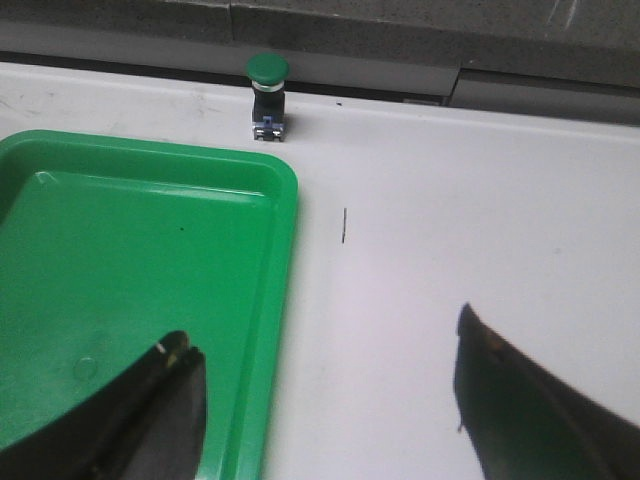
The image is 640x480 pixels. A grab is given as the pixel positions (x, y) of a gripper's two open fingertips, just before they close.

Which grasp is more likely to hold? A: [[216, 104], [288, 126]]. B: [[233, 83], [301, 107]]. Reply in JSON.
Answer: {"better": "B", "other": "slips"}

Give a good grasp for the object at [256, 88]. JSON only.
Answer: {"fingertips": [[236, 92], [298, 93]]}

